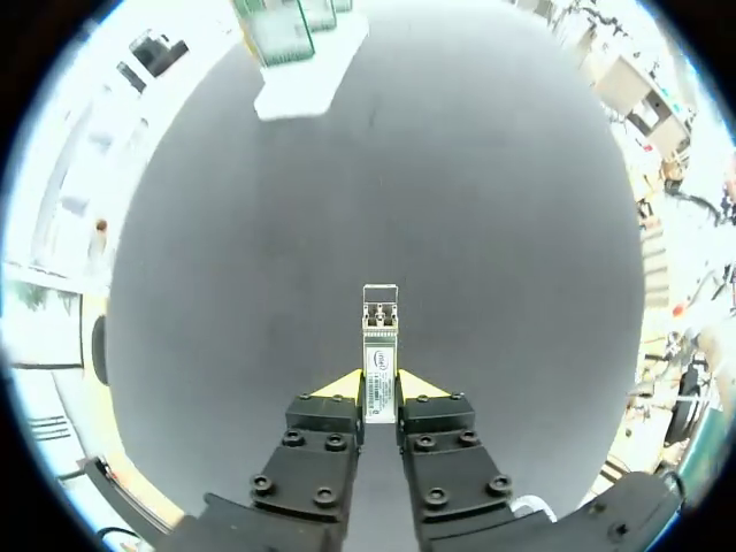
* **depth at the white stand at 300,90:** 0.18 metres
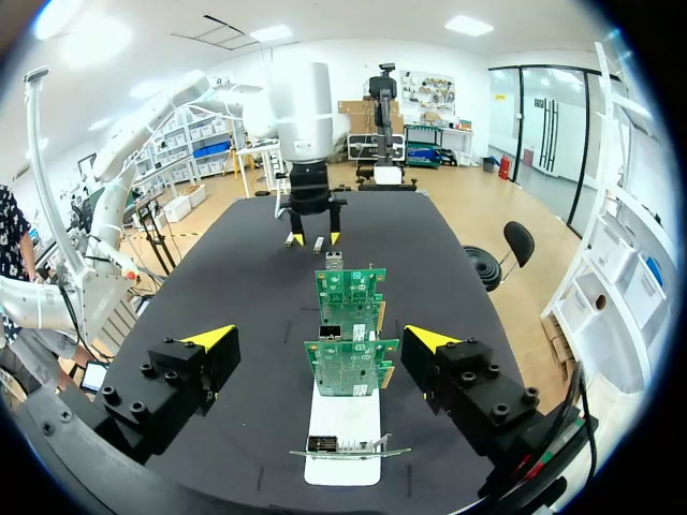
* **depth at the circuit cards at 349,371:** 0.17 metres
